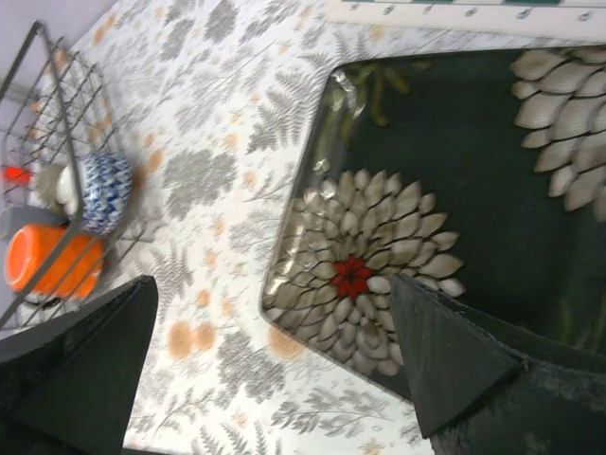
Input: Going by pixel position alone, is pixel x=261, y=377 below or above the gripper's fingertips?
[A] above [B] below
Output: [B] below
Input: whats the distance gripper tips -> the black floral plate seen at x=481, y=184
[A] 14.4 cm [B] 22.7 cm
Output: [A] 14.4 cm
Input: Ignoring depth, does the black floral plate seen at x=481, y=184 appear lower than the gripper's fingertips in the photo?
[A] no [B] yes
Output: [A] no
